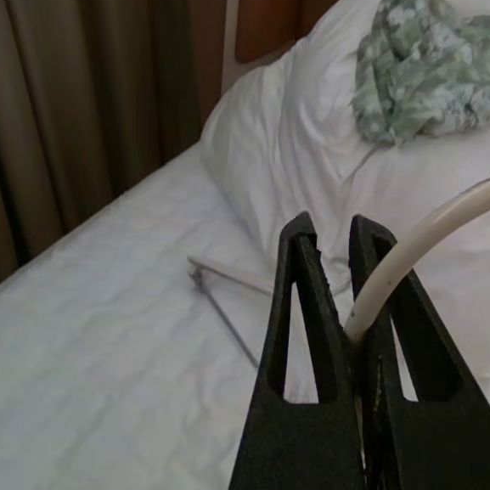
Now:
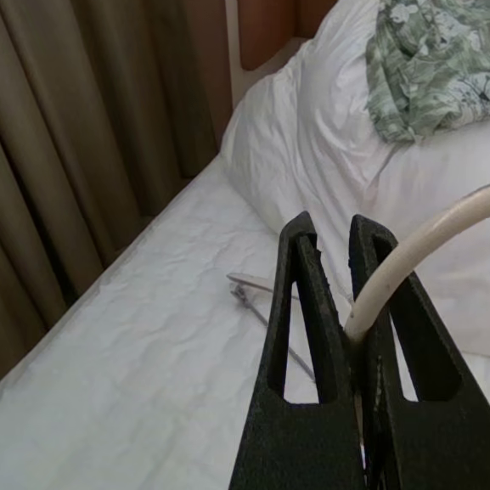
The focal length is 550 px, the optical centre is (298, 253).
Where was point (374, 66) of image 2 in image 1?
[365, 64]
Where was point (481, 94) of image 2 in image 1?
[466, 105]
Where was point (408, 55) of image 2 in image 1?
[399, 58]
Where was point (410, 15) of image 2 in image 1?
[407, 19]
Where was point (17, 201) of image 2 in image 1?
out of view
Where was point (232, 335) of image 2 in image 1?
[183, 316]
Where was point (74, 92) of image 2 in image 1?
[62, 58]
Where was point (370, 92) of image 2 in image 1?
[357, 89]
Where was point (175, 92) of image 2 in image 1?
[166, 78]
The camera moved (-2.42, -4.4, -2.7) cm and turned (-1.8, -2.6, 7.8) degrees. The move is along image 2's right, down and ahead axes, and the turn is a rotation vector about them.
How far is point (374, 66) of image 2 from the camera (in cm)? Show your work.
In image 1: (365, 64)
Lens distortion: small
Without the rotation = (365, 64) rotated by (1.8, 2.6, -7.8) degrees = (363, 34)
Disparity in y = 34 − 66 = -32 px
Pixels from centre = 34 − 253 = -219 px
Depth = (focal length × move down − pixels from centre × move ahead) / disparity = (550 × (-4.4) − (-219) × (-2.7)) / (-32) = (-2420 − 591.3) / (-32) = -3011.3 / (-32) = 94.1 cm
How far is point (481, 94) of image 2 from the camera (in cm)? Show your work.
In image 1: (466, 105)
Lens distortion: small
Without the rotation = (466, 105) rotated by (1.8, 2.6, -7.8) degrees = (472, 60)
Disparity in y = 60 − 94 = -34 px
Pixels from centre = 60 − 253 = -193 px
Depth = (focal length × move down − pixels from centre × move ahead) / disparity = (550 × (-4.4) − (-193) × (-2.7)) / (-34) = (-2420 − 521.1) / (-34) = -2941.1 / (-34) = 86.5 cm
